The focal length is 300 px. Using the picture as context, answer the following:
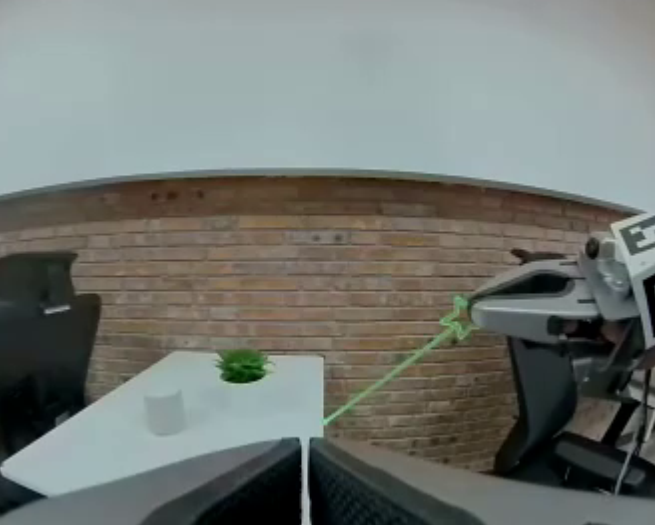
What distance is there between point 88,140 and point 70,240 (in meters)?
0.448

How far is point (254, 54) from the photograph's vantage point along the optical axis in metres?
0.990

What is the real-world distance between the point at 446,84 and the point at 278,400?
124.7cm

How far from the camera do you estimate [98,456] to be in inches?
16.52

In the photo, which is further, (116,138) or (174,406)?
(116,138)

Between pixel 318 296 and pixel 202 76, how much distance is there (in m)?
0.944

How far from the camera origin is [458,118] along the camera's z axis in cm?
106.5

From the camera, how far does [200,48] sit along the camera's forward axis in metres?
0.971

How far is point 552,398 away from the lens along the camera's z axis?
2.816 feet

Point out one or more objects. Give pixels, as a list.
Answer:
- stick (394,372)

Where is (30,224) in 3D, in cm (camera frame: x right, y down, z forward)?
(-137.5, -21.1, 103.8)

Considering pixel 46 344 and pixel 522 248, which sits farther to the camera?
pixel 522 248

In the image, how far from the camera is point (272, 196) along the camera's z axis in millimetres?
1141

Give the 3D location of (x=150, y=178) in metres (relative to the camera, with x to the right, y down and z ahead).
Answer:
(-0.655, -0.327, 1.009)

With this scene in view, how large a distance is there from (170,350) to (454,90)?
5.016 feet

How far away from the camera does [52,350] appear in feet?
2.290

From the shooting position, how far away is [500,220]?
4.030 feet

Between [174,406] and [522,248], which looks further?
[522,248]
